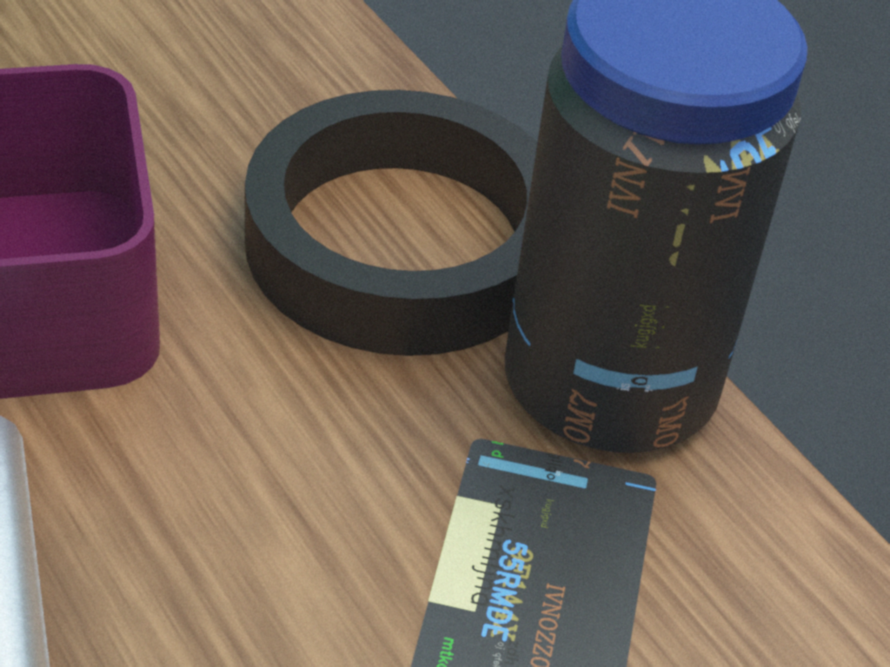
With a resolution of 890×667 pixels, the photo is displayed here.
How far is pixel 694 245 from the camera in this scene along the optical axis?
1.435 feet

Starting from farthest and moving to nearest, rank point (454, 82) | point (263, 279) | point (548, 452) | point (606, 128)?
point (454, 82) > point (263, 279) > point (548, 452) > point (606, 128)

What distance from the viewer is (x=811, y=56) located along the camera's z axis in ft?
5.813

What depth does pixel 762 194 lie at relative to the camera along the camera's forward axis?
1.432 feet

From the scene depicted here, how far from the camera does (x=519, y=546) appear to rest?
47.2 centimetres

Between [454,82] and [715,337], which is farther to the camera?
[454,82]

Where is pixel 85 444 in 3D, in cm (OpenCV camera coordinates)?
(-10.1, 3.1, 48.6)

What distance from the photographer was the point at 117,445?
48.7 centimetres

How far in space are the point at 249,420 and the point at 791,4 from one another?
4.765ft

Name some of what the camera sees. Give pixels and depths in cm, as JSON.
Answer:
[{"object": "jar", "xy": [649, 213], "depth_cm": 43.0}]

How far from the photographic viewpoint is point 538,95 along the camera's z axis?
168.7cm

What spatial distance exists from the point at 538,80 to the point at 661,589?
127.8 cm

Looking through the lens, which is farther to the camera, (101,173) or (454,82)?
(454,82)

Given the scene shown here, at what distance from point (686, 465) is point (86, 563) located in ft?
0.561

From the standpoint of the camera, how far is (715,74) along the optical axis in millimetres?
415

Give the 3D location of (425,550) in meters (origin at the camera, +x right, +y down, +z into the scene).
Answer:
(-0.005, 0.059, 0.470)

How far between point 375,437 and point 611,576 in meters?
0.080

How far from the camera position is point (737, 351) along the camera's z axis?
1457mm
